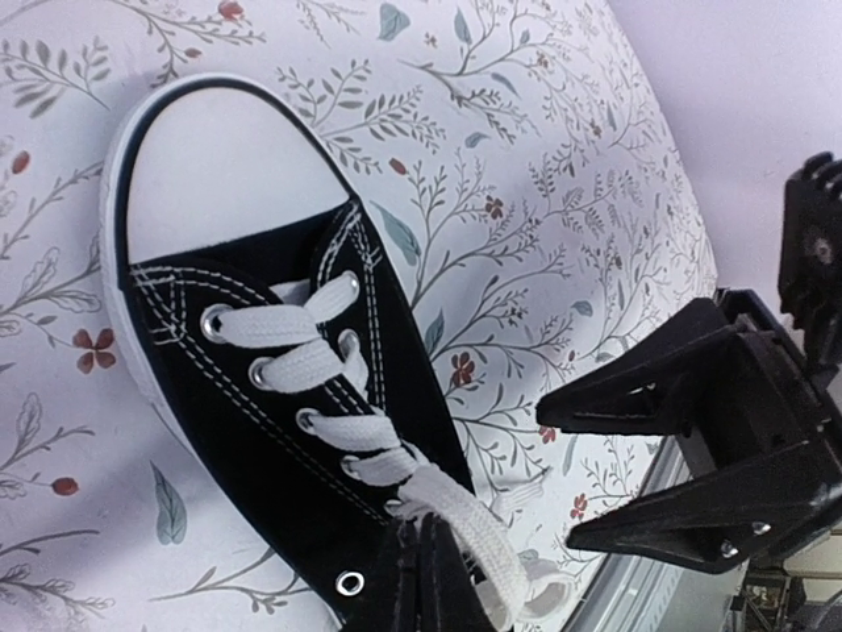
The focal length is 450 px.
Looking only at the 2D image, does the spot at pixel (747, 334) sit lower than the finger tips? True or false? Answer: false
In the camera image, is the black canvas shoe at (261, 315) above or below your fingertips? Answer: above
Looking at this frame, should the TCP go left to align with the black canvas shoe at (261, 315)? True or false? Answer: true
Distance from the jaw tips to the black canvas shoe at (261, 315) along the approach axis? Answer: 2.9 centimeters
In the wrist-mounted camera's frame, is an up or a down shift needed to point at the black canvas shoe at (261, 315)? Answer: up
